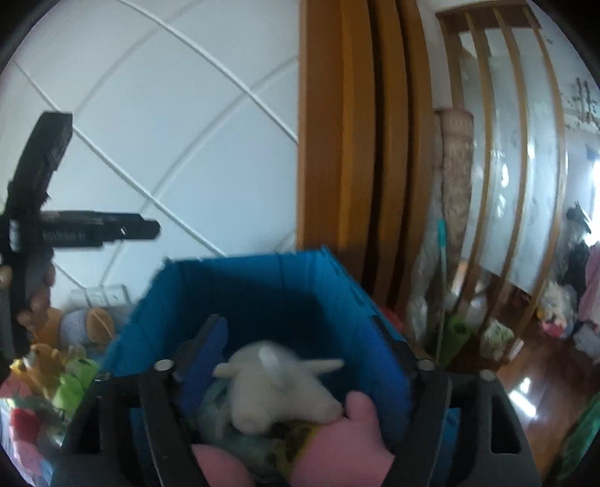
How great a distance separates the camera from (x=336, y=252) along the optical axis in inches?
28.02

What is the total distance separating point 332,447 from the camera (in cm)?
21.4

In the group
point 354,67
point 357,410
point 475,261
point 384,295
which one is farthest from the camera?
point 475,261

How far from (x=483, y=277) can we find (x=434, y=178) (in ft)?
2.149

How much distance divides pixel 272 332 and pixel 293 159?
1.687 feet

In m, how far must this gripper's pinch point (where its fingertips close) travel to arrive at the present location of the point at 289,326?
0.522

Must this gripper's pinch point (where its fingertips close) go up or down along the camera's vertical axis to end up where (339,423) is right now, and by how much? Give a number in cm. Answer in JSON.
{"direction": "down", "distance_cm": 19.1}

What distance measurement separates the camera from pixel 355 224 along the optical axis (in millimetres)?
660

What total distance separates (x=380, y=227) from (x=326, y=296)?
1.063 ft

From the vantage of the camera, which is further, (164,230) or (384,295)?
(384,295)

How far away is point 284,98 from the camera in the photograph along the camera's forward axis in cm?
58.3

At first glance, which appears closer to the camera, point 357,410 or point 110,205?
point 357,410

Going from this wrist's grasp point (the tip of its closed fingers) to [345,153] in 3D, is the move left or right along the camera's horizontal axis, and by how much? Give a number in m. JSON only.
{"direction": "right", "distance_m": 0.138}

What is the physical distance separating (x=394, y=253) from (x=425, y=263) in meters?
0.194

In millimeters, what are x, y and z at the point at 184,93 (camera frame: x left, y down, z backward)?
(314, -461, -477)

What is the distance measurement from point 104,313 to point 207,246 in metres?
0.430

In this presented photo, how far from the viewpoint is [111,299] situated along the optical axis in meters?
0.591

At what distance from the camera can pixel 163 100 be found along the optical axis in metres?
0.463

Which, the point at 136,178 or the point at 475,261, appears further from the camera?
the point at 475,261

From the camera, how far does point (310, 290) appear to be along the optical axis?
59.9cm

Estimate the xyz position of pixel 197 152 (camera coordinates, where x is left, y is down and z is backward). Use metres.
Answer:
(0.277, -0.292, -0.564)

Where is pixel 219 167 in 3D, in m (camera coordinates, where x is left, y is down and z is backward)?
(0.219, -0.254, -0.602)

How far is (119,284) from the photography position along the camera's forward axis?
0.596 m

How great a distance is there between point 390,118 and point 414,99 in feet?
0.534

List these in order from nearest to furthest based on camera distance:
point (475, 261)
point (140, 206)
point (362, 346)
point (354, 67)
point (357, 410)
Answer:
point (357, 410) → point (362, 346) → point (354, 67) → point (140, 206) → point (475, 261)

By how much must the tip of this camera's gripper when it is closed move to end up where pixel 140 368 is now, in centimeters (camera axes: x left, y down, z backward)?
(24.2, 13.7, -13.8)

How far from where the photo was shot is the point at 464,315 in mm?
1050
